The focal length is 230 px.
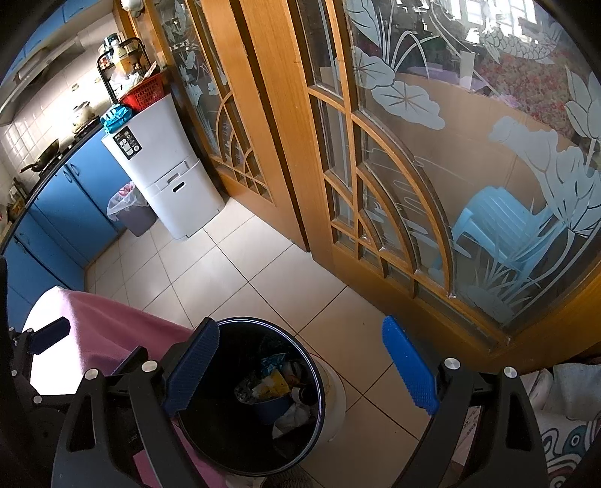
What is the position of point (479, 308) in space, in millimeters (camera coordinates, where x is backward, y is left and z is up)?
(-356, -363, -108)

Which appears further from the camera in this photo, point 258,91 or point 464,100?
point 258,91

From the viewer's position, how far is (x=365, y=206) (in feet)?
1.512

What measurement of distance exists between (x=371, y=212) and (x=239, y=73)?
0.451 metres

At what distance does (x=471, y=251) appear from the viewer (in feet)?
1.011

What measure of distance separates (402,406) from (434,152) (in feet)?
2.172

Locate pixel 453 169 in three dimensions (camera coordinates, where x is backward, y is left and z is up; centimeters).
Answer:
(-25.2, -21.2, 11.8)

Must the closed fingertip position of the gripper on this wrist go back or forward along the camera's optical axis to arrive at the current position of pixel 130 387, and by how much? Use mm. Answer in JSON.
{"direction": "back", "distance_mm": 79}

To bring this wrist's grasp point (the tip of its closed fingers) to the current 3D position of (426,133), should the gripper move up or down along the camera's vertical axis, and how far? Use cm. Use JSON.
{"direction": "up", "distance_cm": 20.2}

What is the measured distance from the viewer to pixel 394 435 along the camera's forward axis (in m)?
0.479

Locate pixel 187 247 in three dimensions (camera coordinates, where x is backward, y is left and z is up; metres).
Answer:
(-1.098, 0.590, 0.040)

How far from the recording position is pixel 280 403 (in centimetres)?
37.3

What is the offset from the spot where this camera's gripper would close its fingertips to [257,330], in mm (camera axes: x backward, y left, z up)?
(-173, 60, -69)

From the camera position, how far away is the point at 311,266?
2.893 feet

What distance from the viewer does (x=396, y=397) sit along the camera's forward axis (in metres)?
0.550

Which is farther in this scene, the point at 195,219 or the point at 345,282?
the point at 195,219

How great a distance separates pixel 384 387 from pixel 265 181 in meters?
0.757

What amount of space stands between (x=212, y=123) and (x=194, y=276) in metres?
0.671

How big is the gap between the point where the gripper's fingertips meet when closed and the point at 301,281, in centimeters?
72.4

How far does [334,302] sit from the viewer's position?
2.550ft

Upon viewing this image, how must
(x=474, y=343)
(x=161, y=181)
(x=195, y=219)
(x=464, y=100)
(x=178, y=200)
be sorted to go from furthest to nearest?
1. (x=195, y=219)
2. (x=178, y=200)
3. (x=161, y=181)
4. (x=474, y=343)
5. (x=464, y=100)

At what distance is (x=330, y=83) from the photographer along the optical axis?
302mm

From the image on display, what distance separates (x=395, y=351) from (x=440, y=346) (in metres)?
0.606

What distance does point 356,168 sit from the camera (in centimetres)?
38.6

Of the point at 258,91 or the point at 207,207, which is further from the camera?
the point at 207,207

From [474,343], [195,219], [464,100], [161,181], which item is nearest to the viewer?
[464,100]

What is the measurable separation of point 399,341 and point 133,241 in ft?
5.473
